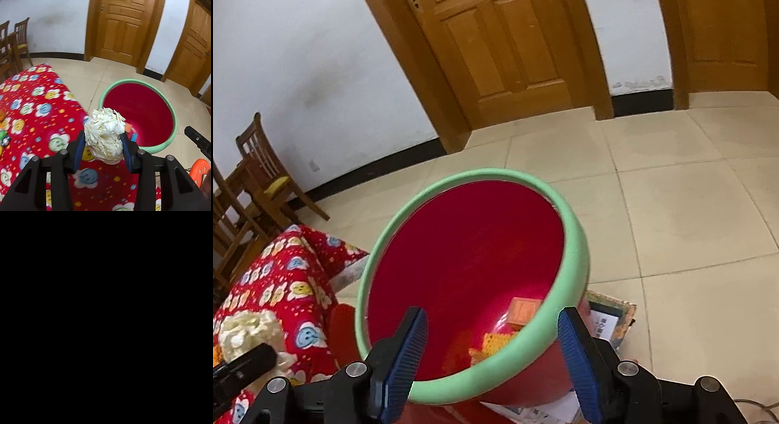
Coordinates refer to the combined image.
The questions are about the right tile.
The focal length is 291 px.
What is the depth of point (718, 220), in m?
0.731
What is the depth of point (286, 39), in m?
1.118
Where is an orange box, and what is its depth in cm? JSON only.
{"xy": [526, 309], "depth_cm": 42.5}
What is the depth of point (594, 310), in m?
0.422
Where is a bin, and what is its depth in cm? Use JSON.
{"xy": [567, 227], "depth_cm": 22.1}
